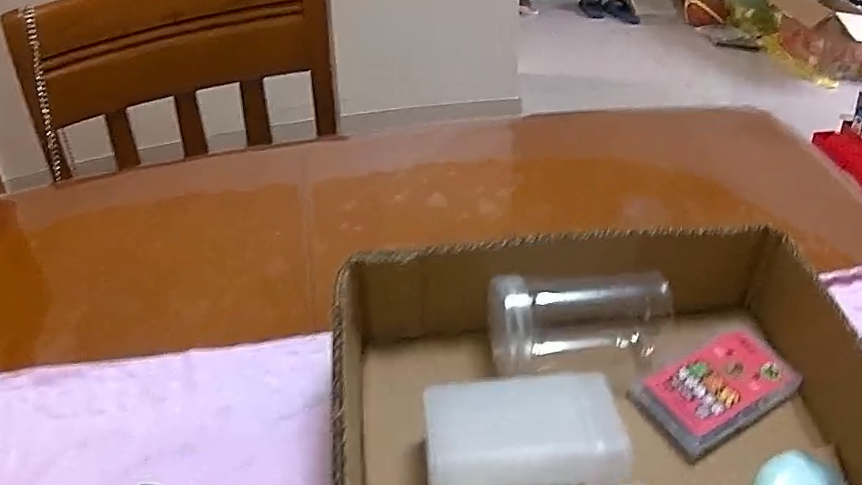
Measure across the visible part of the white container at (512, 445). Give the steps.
True span ~ 8.3 cm
Edges: (427, 457), (630, 444)
Span in pixels = sqrt((630 - 427)**2 + (457 - 444)**2) = 203 px
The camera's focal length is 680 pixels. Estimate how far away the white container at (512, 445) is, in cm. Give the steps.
Distance = focal length * true span / span in pixels = 680 * 8.3 / 203 = 27.8 cm
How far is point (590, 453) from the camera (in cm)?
26.0
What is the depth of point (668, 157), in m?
0.54
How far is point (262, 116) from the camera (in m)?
0.79
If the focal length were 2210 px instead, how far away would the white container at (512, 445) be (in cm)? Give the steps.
Distance = focal length * true span / span in pixels = 2210 * 8.3 / 203 = 90.4 cm
